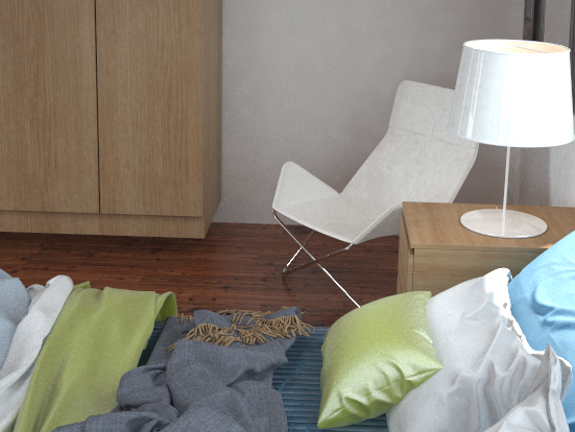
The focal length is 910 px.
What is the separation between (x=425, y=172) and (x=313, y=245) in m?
0.73

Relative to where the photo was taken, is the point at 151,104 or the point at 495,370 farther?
the point at 151,104

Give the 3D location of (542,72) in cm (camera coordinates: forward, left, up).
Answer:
(265, -76, 43)

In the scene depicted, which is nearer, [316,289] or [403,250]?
[403,250]

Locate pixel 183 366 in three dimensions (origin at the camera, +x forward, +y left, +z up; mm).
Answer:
(2181, 240, -345)

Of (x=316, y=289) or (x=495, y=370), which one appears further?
(x=316, y=289)

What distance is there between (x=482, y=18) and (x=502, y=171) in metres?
0.75

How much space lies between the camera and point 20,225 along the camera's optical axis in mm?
4007

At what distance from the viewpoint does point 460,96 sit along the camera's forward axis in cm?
279

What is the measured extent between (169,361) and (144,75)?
5.83 ft

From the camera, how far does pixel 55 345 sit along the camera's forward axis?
2.42 metres

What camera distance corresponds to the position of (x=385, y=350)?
7.22 feet

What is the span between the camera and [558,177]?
3.51m

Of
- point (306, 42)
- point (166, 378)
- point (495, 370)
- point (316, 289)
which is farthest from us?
point (306, 42)

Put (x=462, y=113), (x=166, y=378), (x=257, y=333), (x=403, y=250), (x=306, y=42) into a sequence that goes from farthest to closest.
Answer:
(x=306, y=42) → (x=403, y=250) → (x=462, y=113) → (x=257, y=333) → (x=166, y=378)

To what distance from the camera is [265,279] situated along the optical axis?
3.87 m

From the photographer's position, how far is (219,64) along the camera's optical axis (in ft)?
13.8

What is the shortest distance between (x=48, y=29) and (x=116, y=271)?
1.05 metres

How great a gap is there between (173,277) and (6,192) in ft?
2.62

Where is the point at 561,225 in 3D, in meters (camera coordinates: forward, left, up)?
(2.97, -0.90, -0.03)

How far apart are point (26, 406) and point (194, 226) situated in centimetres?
188

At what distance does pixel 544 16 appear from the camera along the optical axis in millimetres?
3608

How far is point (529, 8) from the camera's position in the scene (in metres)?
3.92
